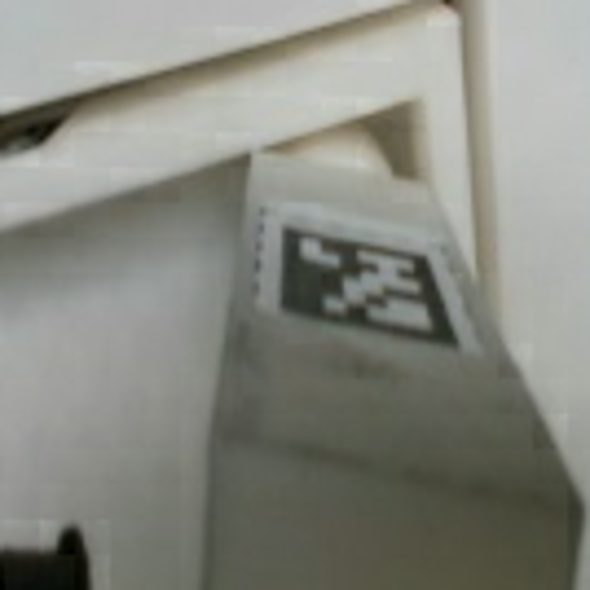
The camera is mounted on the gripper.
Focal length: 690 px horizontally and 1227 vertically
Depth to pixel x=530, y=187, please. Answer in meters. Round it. Around 0.12 m.
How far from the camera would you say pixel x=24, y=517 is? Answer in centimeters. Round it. Around 16 cm.
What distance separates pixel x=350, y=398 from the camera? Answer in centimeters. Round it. Around 7 cm.
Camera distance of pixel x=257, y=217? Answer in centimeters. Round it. Around 10 cm.
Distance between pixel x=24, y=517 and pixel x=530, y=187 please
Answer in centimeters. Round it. Around 11 cm.
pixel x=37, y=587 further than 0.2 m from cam No.
